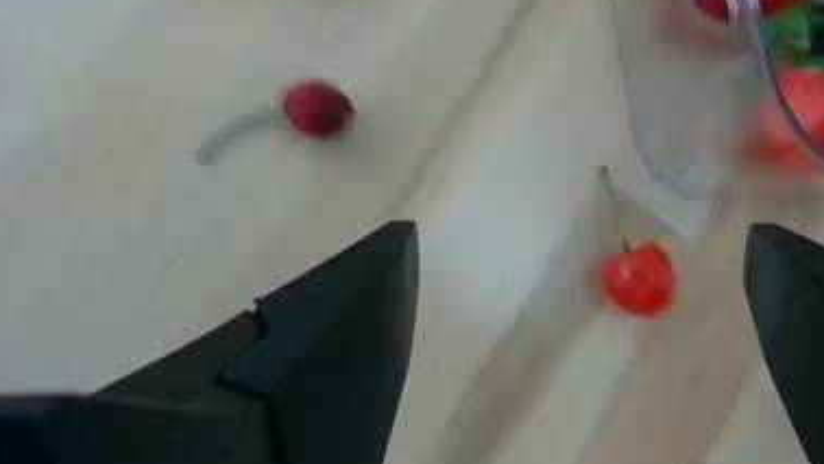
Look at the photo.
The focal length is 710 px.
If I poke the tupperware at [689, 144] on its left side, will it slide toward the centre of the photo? no
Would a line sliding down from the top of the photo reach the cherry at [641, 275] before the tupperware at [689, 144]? no
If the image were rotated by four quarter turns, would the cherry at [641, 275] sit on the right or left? right
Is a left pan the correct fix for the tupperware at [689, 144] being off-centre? no
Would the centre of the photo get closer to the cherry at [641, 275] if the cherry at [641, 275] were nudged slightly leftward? yes
